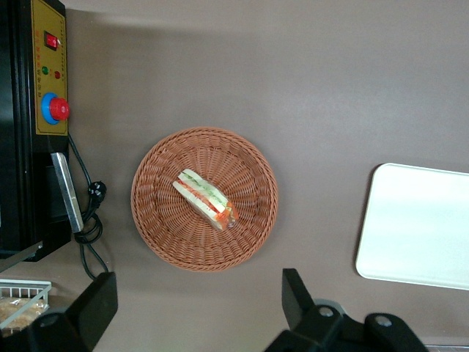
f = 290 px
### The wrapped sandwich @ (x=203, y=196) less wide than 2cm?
no

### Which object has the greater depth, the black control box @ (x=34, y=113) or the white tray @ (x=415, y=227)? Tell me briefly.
Looks like the white tray.

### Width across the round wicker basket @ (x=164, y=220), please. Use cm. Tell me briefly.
It measures about 28.9cm.

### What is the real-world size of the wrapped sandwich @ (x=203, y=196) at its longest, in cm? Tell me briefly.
Estimated 15.2cm.

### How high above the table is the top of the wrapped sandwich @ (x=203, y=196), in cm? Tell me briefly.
Its top is 12.4cm up.

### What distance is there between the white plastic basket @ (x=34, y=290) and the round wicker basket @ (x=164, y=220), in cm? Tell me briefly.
That's roughly 33.4cm.

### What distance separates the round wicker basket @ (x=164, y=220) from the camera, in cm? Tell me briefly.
Maybe 60.8cm.

